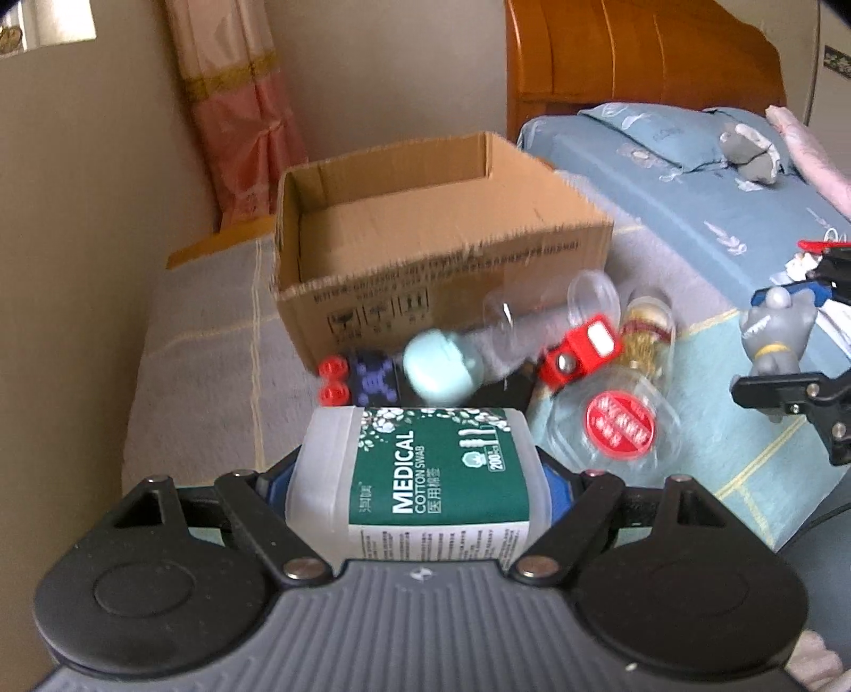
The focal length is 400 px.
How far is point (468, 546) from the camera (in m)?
0.101
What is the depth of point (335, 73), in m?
0.940
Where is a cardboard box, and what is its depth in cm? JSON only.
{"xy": [394, 241], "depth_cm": 37.1}
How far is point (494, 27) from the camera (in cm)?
92.3
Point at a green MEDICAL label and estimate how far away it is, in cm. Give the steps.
Location: (426, 467)
Opposite edges: (354, 467), (521, 467)
Apparent size = 521 - 354 = 167 px
Physical size ≈ 4.9 cm
Depth = focal length × physical size / apparent size = 400 × 4.9 / 167 = 11.7 cm
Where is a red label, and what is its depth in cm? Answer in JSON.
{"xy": [618, 423], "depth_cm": 19.8}
